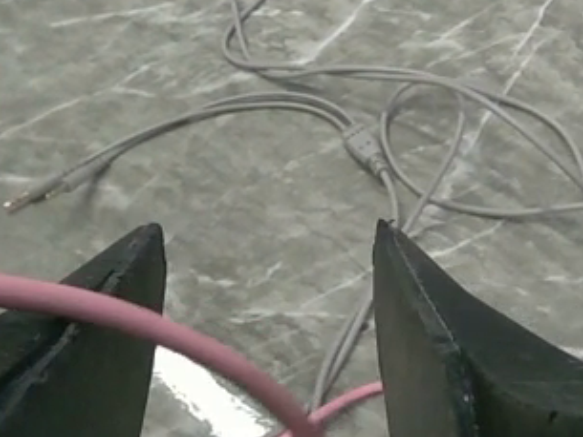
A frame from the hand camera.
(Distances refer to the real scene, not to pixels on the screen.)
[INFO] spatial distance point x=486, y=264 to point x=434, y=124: 8.9 cm
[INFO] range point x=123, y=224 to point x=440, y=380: 32.8 cm
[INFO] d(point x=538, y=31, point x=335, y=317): 21.5 cm
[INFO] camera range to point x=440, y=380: 8.1 cm
